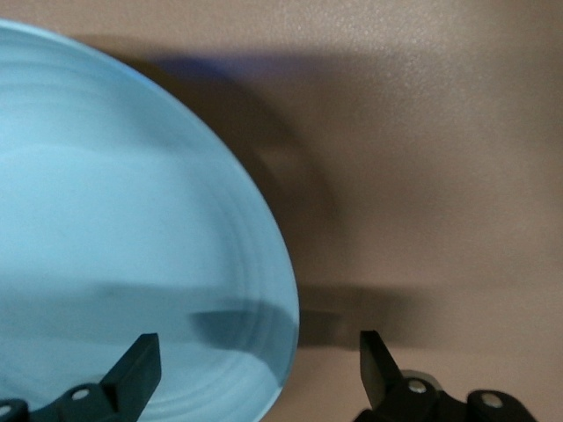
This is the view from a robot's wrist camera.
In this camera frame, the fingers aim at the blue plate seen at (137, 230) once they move up.
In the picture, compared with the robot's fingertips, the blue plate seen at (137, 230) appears higher.
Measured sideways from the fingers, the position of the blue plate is 5.3 centimetres left.
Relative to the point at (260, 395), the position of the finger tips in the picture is higher.
